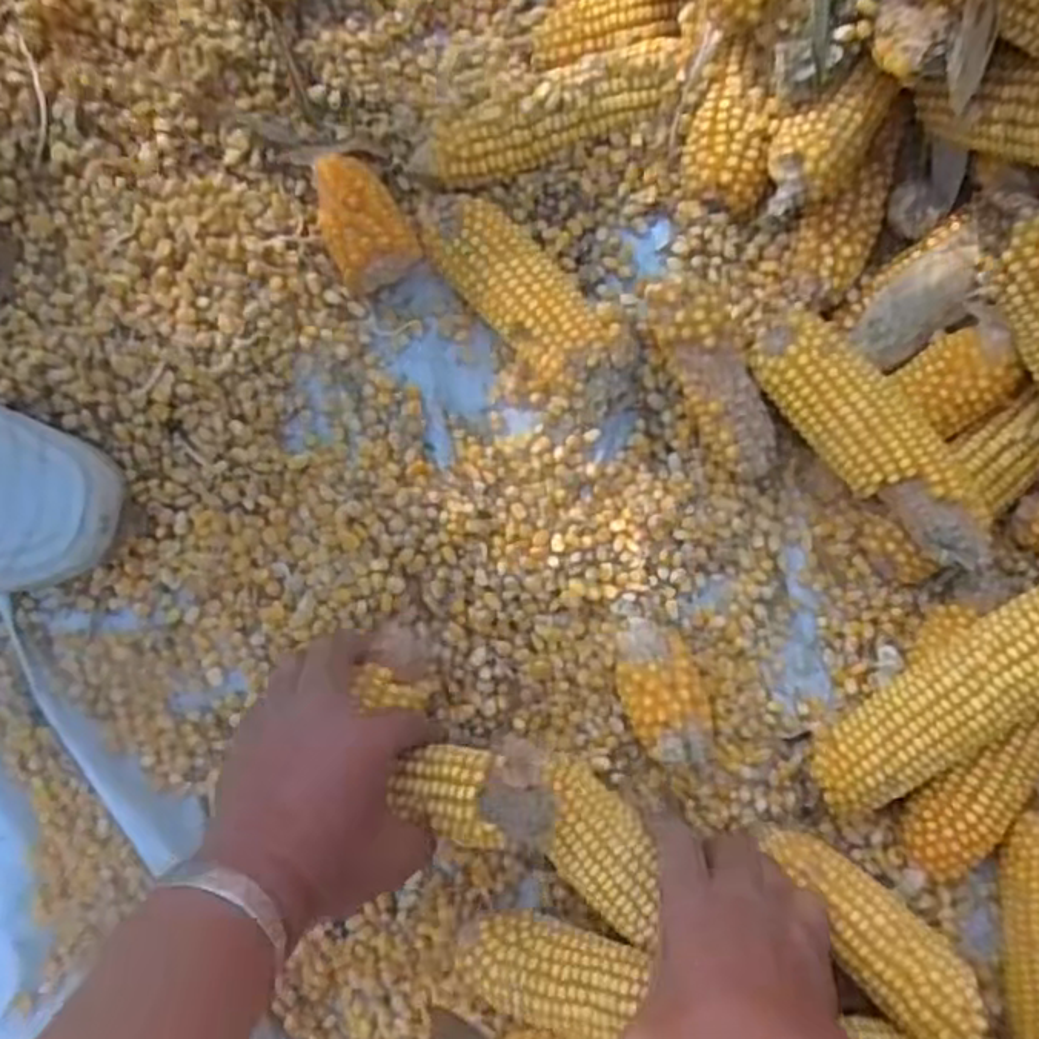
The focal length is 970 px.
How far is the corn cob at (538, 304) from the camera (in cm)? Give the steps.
Edges: (440, 195), (607, 406)
Real span ≈ 14.4 cm
Span in pixels = √((607 − 440)² + (406 − 195)²) = 269 px
Depth = focal length × real span ÷ span in pixels = 970 × 14.4 ÷ 269 = 51.9 cm
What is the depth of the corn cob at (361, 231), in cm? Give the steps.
Edges: (323, 155), (392, 282)
Real span ≈ 7.9 cm
Span in pixels = √((392 − 323)² + (282 − 155)²) = 145 px
Depth = focal length × real span ÷ span in pixels = 970 × 7.9 ÷ 145 = 52.8 cm
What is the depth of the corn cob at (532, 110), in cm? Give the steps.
Edges: (411, 169), (682, 52)
Real span ≈ 16.2 cm
Span in pixels = √((682 − 411)² + (169 − 52)²) = 295 px
Depth = focal length × real span ÷ span in pixels = 970 × 16.2 ÷ 295 = 53.3 cm
